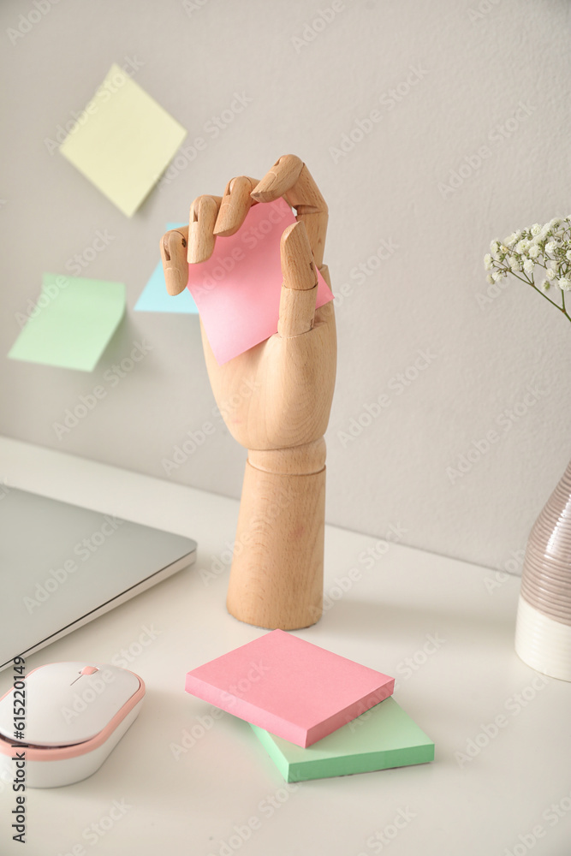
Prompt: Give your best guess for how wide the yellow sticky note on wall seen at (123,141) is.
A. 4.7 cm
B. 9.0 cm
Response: B

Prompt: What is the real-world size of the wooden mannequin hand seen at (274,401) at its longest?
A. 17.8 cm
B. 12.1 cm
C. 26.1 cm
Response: C

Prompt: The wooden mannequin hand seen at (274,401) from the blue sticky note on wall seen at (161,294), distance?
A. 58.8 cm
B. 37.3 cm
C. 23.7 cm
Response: C

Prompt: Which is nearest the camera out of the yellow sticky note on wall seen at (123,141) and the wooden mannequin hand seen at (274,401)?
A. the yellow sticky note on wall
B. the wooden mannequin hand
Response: B

